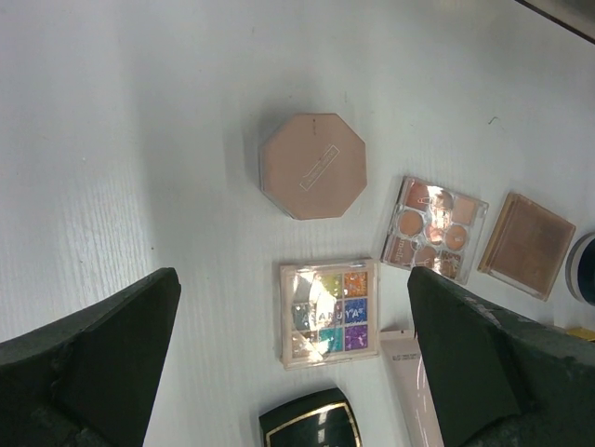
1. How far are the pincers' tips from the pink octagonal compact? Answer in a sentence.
The gap between the jaw tips and the pink octagonal compact is about 10.8 cm.
